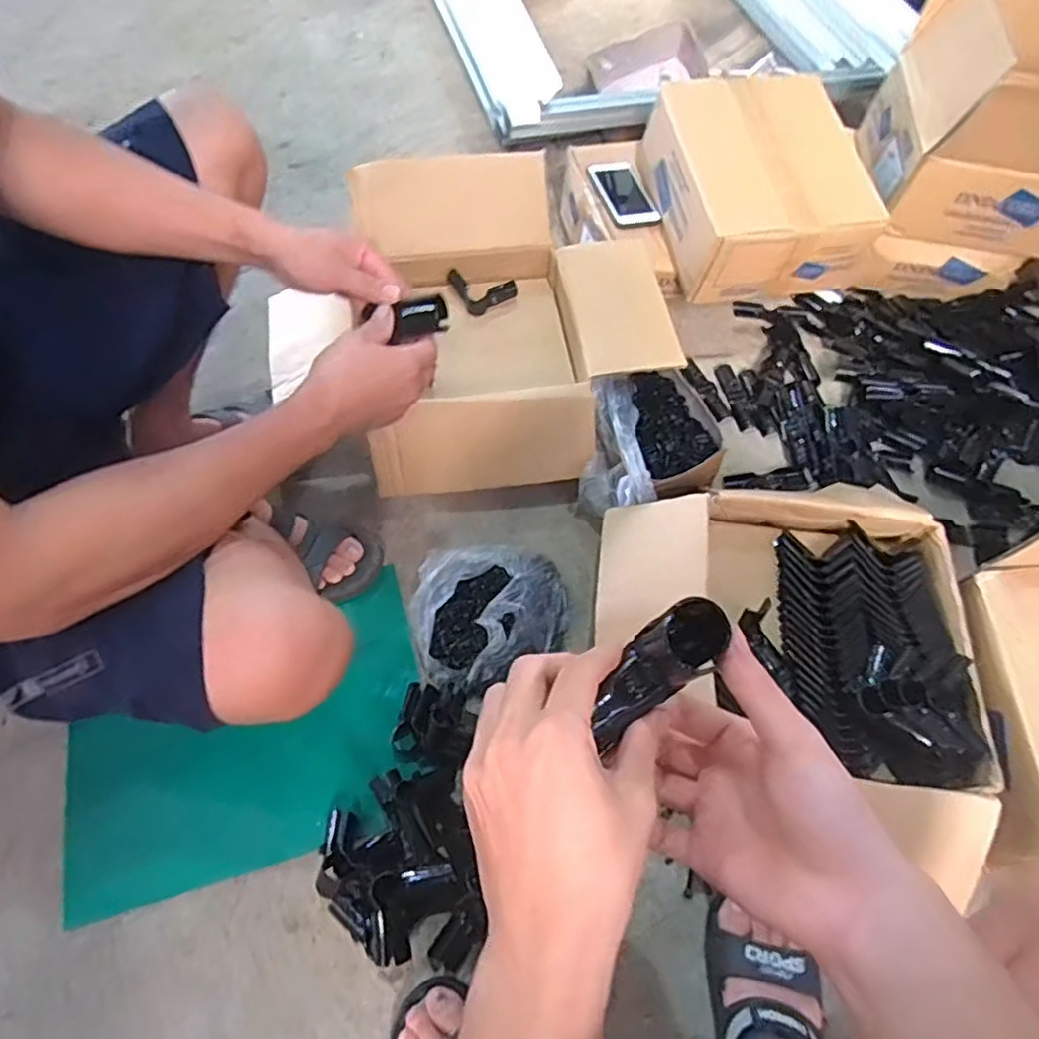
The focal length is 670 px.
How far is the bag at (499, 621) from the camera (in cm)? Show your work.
Endpoints: (409, 618), (571, 618)
True span: about 20.1 cm
Span in pixels = 571 - 409 = 162 px
Distance from the camera = focal length * true span / span in pixels = 670 * 20.1 / 162 = 83.1 cm
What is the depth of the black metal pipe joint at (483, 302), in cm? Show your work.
Endpoints: (446, 281), (517, 294)
True span: about 11.2 cm
Span in pixels = sqrt((517 - 446)^2 + (294 - 281)^2) = 72 px
Distance from the camera = focal length * true span / span in pixels = 670 * 11.2 / 72 = 104.2 cm
